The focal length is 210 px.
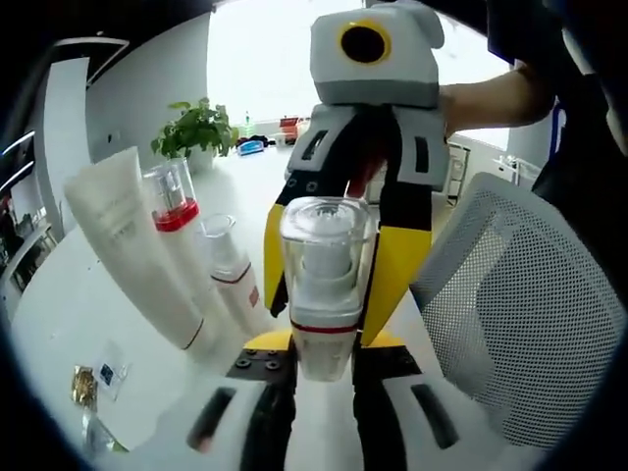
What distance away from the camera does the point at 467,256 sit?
0.621 ft

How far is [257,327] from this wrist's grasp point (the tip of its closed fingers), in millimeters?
80

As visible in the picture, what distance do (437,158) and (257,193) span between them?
18.61 inches

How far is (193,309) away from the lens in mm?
145

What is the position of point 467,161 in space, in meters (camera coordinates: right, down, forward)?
(1.677, -0.825, 1.786)

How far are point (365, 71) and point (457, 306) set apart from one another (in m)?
0.244

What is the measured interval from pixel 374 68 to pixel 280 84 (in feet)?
7.572

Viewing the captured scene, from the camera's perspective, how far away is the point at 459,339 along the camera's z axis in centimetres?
17.5

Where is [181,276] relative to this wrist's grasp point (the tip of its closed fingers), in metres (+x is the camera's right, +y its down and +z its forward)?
(-0.104, -0.018, 0.009)

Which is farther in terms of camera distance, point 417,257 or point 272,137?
point 272,137

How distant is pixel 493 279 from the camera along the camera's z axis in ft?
0.518

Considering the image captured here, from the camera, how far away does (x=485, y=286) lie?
0.542ft

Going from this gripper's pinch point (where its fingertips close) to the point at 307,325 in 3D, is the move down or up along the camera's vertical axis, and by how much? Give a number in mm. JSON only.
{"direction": "up", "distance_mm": 18}

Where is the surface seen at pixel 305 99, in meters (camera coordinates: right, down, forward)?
(-0.139, -1.452, 1.889)

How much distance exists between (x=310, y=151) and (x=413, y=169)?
0.184 feet

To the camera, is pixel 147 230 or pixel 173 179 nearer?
pixel 147 230

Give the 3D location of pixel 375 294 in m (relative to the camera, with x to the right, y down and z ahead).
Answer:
(0.024, 0.025, 0.082)

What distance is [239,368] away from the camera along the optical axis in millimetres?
68

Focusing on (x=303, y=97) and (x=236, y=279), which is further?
(x=303, y=97)

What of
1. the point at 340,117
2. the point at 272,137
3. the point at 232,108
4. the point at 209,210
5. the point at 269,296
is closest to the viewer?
the point at 269,296

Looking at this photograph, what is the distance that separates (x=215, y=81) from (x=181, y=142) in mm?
1799

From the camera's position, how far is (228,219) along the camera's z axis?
0.450ft

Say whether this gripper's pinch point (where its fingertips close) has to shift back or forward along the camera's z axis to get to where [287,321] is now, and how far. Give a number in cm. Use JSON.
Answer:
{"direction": "forward", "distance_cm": 7.7}

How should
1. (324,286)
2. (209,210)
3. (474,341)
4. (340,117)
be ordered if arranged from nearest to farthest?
(324,286) → (340,117) → (474,341) → (209,210)

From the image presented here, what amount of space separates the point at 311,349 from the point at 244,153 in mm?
1119

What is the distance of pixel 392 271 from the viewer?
0.261ft

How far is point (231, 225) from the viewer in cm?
13.3
